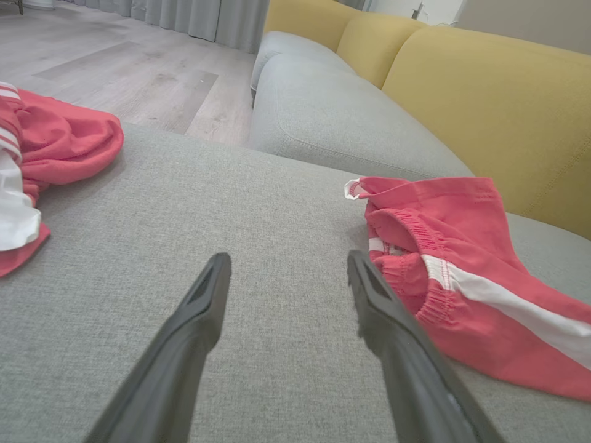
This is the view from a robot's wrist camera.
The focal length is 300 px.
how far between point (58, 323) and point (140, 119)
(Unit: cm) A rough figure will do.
About 132 cm, straight-line.

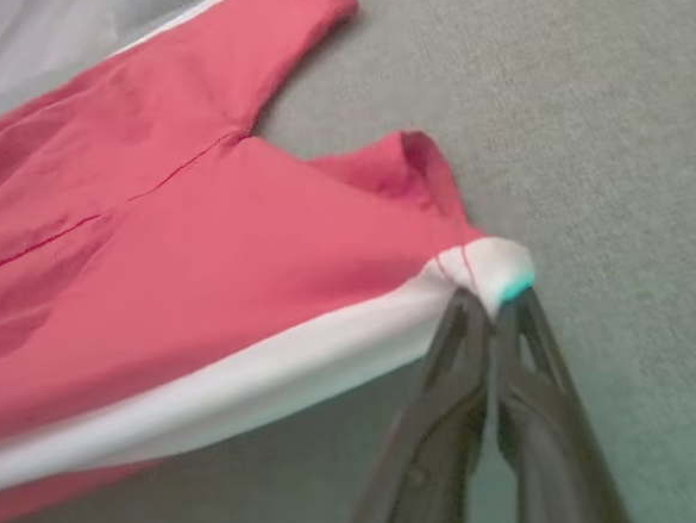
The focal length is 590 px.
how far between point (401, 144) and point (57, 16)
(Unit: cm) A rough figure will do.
About 210 cm, straight-line.

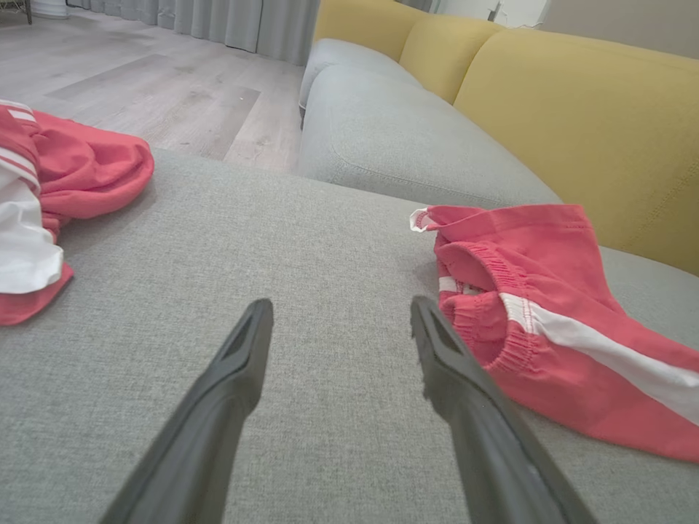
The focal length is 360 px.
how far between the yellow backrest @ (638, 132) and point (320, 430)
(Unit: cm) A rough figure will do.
About 88 cm, straight-line.

